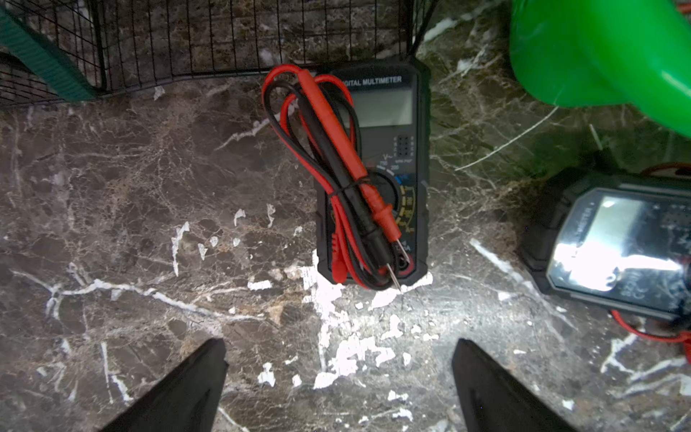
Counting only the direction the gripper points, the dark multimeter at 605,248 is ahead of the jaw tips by 4 cm.
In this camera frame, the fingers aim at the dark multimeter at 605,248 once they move up.
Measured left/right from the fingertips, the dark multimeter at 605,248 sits 13 cm right.
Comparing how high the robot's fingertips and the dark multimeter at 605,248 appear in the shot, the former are lower.
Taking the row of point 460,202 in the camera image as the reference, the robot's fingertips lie below it.
